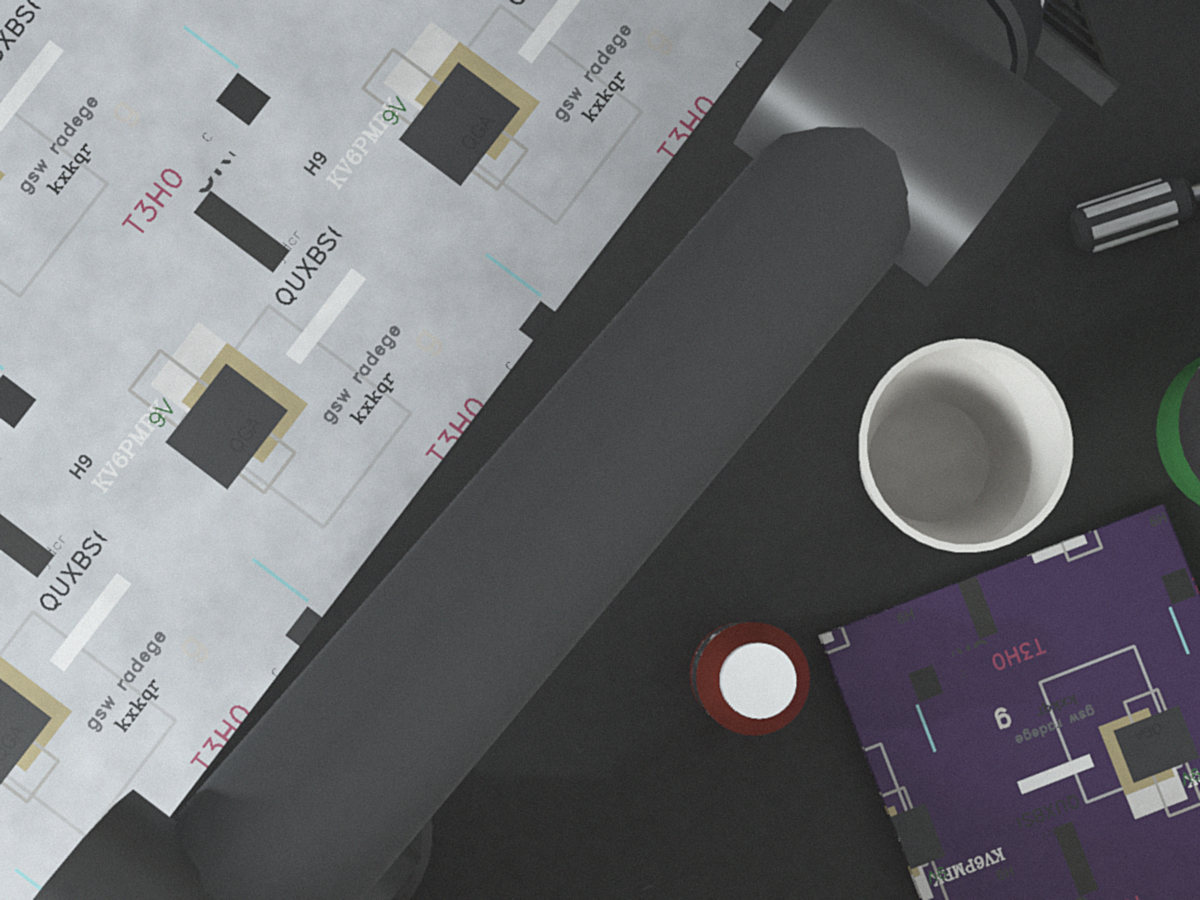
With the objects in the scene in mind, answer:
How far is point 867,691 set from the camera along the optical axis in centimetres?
106.5

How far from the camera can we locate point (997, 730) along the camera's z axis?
3.491 feet

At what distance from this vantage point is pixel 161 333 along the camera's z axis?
173.3cm

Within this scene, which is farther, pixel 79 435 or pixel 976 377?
pixel 79 435

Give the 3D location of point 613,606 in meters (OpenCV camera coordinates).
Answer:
(0.006, 0.069, 1.078)

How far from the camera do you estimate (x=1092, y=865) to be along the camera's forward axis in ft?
3.479

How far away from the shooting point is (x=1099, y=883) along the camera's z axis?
1060 millimetres

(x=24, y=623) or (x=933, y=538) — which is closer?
(x=933, y=538)

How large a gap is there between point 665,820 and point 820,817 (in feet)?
0.224

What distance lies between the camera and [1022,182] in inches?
42.99

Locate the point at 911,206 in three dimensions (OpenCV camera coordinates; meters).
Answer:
(0.096, -0.075, 0.750)

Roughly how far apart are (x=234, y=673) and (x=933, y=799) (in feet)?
2.527

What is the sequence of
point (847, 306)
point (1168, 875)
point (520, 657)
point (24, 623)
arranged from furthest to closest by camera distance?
point (24, 623), point (1168, 875), point (847, 306), point (520, 657)

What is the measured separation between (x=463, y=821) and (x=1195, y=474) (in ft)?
1.151

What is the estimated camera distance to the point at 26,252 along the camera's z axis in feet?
5.696

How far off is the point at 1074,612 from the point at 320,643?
331 mm

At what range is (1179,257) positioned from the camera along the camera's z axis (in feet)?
3.577
